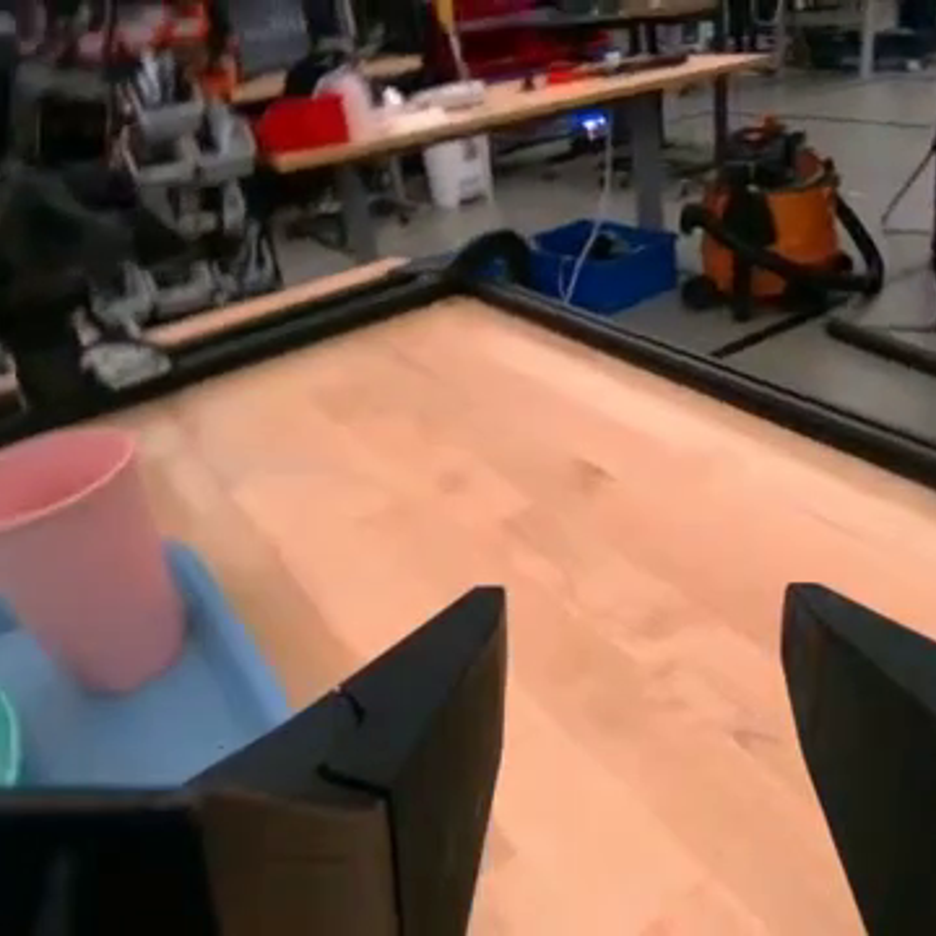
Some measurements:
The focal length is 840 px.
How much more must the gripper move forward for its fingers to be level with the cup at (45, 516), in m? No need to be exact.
0.21 meters
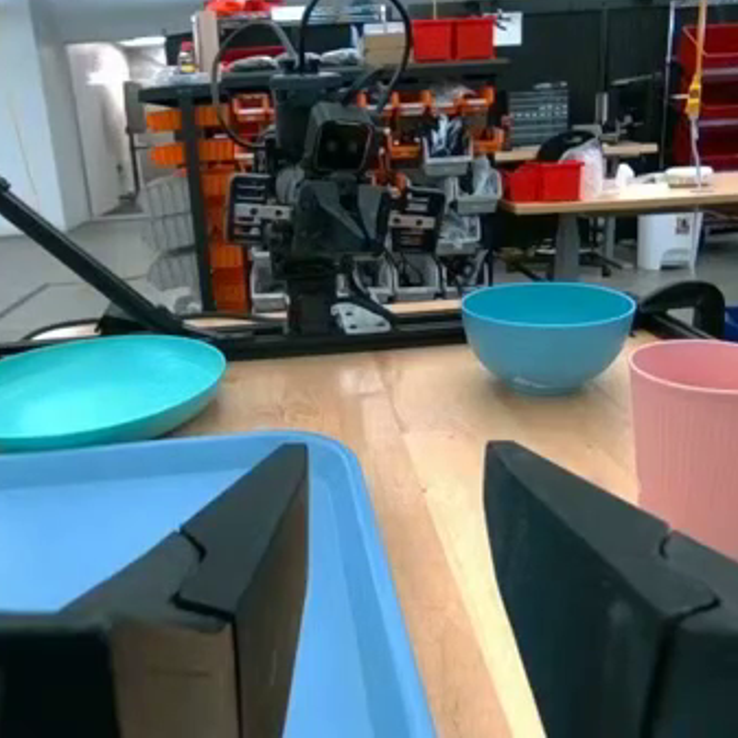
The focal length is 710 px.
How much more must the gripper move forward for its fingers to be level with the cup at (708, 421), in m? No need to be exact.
0.23 meters
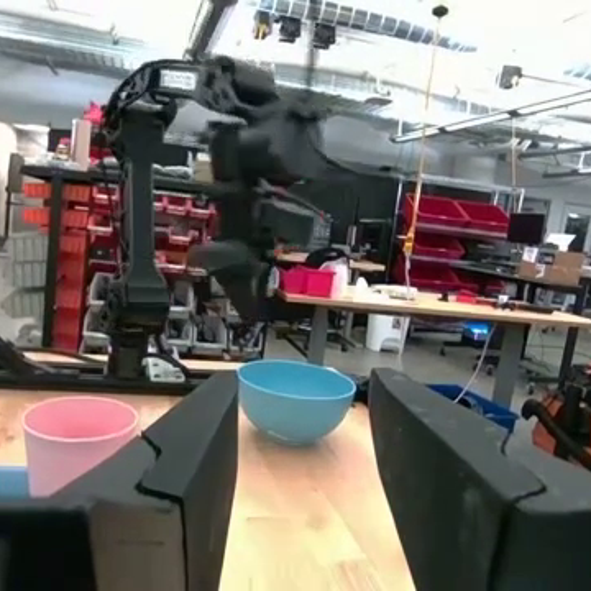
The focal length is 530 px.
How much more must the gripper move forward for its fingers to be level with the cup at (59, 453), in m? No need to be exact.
0.20 meters
